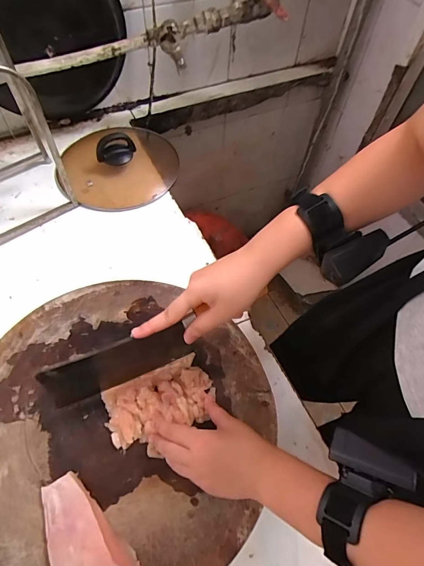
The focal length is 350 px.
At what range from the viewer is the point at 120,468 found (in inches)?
16.01

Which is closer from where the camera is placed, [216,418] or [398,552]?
[398,552]

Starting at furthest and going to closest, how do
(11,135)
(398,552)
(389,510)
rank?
(11,135), (389,510), (398,552)

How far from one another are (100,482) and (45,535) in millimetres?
69

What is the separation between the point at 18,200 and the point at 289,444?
63.4 cm

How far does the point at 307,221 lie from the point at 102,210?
17.27 inches

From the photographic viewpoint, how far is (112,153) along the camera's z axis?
70.1cm

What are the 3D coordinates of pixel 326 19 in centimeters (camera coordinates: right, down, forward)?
(30.1, -69.5, 92.1)

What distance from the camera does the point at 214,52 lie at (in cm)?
90.1

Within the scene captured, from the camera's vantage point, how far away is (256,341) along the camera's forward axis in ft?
1.748

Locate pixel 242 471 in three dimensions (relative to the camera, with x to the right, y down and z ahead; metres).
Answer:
(0.030, 0.181, 0.336)

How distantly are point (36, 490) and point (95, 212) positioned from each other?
0.450 m

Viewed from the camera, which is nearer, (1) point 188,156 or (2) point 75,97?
(2) point 75,97

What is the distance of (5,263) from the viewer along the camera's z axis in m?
0.589

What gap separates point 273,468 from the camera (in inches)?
12.96

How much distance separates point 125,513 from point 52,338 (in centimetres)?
23.8

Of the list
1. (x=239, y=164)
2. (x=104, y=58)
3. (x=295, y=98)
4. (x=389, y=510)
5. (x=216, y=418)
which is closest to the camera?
(x=389, y=510)

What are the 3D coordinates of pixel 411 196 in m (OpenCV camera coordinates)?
(0.202, -0.087, 0.352)

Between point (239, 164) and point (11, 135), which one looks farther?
point (239, 164)

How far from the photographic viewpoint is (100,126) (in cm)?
79.9

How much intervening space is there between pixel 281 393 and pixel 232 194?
0.957 metres

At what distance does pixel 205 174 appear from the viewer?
3.893ft

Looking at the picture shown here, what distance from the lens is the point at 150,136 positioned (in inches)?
31.35
